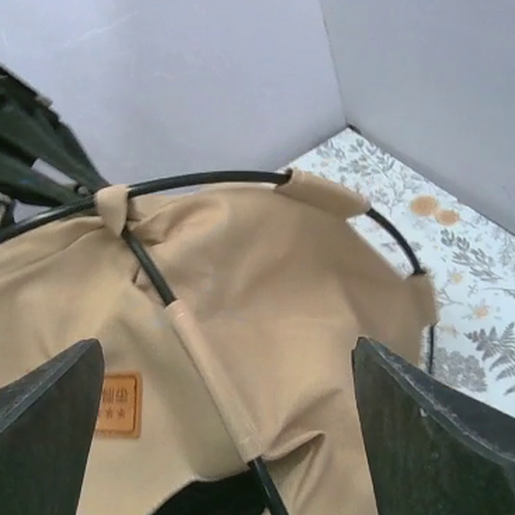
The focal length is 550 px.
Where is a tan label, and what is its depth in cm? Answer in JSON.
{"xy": [118, 420], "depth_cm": 25.8}
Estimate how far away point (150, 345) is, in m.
0.251
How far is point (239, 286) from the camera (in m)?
0.284
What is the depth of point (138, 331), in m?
0.253
